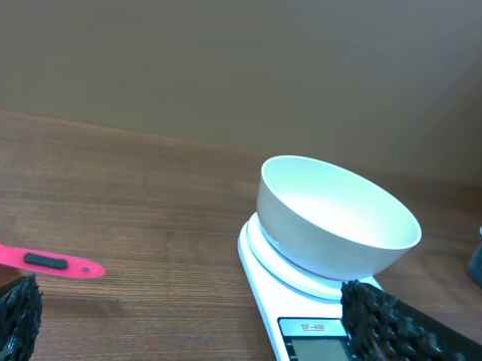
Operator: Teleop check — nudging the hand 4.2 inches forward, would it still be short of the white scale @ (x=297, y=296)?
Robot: yep
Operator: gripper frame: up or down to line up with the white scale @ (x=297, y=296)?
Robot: down
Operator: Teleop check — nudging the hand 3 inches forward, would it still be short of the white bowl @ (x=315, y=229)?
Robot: yep
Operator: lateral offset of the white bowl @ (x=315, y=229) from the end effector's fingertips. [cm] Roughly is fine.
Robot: 10 centimetres right
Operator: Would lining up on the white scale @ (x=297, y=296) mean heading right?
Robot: yep
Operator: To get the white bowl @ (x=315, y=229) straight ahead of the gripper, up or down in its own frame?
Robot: down
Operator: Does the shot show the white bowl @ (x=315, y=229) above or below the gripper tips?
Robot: above
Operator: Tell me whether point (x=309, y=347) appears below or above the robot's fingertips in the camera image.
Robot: below
